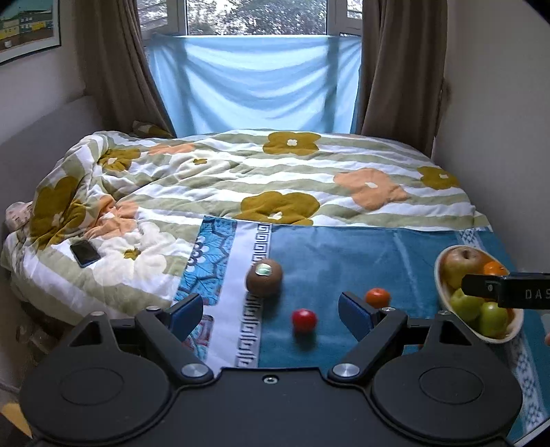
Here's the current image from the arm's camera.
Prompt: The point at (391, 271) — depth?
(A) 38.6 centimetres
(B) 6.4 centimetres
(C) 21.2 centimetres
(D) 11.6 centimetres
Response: (A)

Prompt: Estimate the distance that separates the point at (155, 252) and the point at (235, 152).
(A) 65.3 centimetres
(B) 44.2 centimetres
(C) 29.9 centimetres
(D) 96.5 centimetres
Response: (A)

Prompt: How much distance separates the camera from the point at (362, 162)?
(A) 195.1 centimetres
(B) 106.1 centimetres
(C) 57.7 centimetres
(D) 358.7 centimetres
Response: (B)

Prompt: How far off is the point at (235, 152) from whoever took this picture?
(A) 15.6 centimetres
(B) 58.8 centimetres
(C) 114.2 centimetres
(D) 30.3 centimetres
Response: (C)

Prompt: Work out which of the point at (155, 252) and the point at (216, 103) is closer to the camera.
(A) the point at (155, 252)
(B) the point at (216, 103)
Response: (A)

